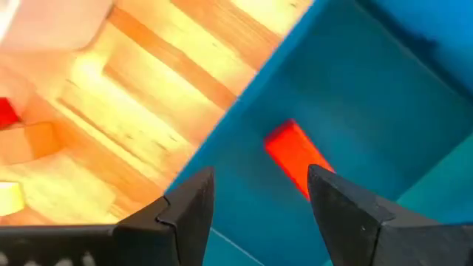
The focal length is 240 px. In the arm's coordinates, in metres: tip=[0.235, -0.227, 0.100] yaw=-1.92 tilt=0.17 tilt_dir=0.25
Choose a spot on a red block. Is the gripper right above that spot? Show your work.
Red block: pixel (294, 154)
Spot straight below the gripper: (265, 128)
Error right in the picture ≈ 0.023 m
Error up in the picture ≈ -0.014 m
Picture right, in the arm's axes = (cos(yaw), sin(yaw)) = (cos(-1.92), sin(-1.92)) = (-0.342, -0.940)
Picture up, in the arm's axes = (-sin(yaw), cos(yaw)) = (0.940, -0.342)
Move = error right · picture right + error up · picture up = 0.023 · (-0.342, -0.940) + (-0.014) · (0.940, -0.342) = (-0.021, -0.017) m
Goal = tip + move = (0.235, -0.227) + (-0.021, -0.017) = (0.214, -0.244) m
Distance to move = √((-0.021)² + (-0.017)²) = 0.027 m
Lined up (within 0.02 m)? 0.027 ≥ 0.02, so no
